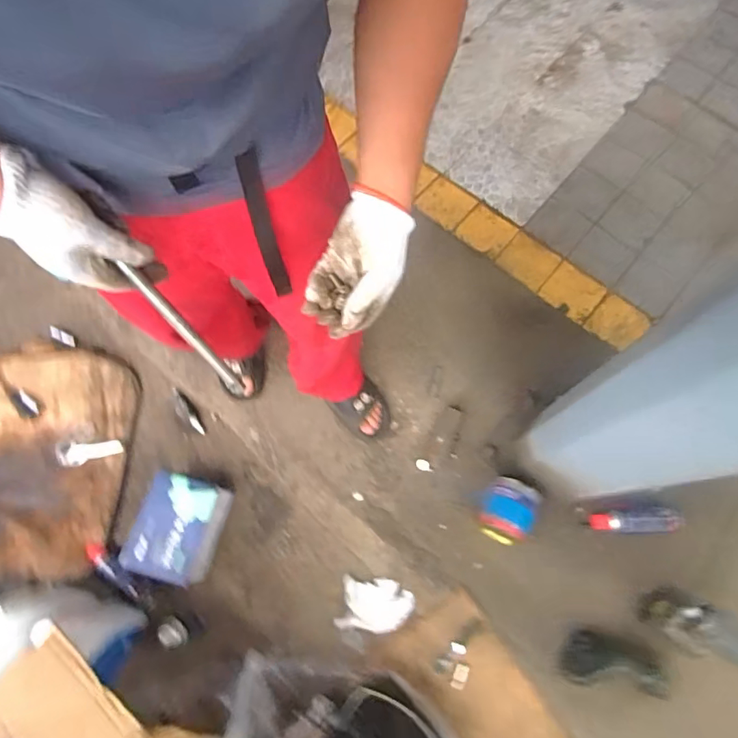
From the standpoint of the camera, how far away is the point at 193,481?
113.4cm

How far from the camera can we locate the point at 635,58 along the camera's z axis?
5.501ft

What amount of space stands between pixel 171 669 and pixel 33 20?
1.24 m

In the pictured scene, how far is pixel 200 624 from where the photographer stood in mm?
1158

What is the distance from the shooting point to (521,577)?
3.657 feet

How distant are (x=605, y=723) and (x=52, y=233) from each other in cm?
130.7

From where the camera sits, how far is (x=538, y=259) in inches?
54.90

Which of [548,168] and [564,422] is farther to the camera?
[548,168]

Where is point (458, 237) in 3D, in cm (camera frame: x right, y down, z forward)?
(25.9, -38.2, 141.3)

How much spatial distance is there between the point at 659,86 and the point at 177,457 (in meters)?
1.96

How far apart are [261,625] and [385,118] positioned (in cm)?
111.0

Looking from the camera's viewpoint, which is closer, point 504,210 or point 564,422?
point 564,422

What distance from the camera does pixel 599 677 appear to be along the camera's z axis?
103.8cm

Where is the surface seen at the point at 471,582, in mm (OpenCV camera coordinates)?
(233, 482, 1112)

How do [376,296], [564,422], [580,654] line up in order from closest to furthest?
[376,296] < [564,422] < [580,654]

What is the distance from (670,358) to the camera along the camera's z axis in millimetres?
703

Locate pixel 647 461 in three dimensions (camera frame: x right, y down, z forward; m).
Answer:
(0.435, 0.145, 0.755)

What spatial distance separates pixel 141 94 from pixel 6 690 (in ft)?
3.38

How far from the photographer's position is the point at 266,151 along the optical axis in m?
0.54

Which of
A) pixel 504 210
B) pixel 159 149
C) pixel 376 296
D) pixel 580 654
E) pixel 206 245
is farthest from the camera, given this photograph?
pixel 504 210

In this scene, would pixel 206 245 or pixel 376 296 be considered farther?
pixel 206 245

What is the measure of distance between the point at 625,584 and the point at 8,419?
155.9 centimetres

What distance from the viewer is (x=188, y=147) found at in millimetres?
425
